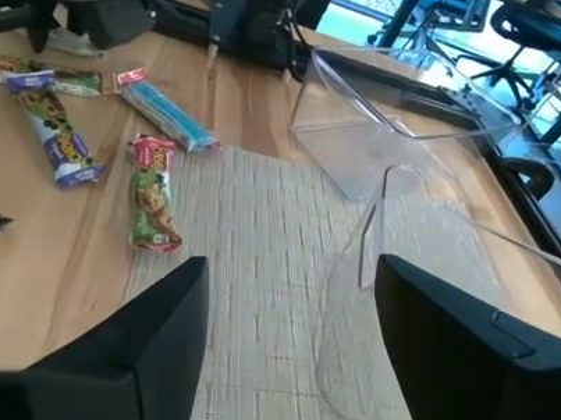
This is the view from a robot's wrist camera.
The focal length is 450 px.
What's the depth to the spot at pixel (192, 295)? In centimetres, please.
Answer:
Close to 8.7 cm.
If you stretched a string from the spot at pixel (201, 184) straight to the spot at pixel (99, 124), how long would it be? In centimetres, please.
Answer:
My estimate is 11.4 cm.
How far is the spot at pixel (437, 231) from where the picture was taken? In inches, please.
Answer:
Approximately 19.9 in.
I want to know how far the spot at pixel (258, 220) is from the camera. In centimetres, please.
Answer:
41.0 cm from the camera.
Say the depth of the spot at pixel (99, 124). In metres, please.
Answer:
Estimated at 0.417 m.
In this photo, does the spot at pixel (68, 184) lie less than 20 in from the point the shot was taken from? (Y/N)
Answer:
Y
